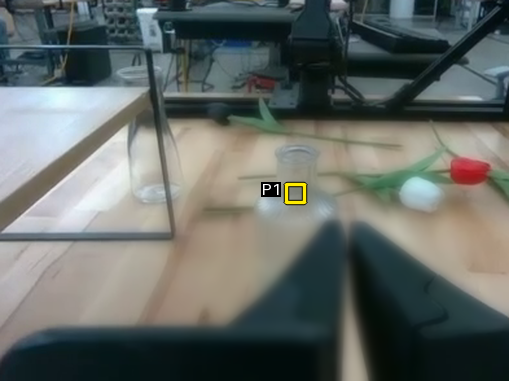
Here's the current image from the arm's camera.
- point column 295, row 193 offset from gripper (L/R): 19 mm to the left
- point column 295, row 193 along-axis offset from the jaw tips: 153 mm
